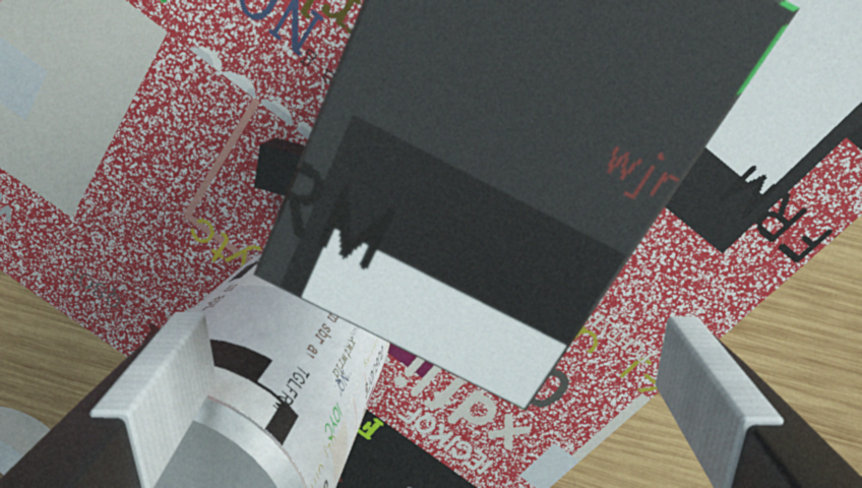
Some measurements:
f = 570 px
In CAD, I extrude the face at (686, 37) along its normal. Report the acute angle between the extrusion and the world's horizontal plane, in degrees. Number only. 90
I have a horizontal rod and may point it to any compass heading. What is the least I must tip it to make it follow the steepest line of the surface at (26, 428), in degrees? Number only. 90
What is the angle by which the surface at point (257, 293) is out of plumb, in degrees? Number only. 0
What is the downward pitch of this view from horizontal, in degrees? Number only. 69
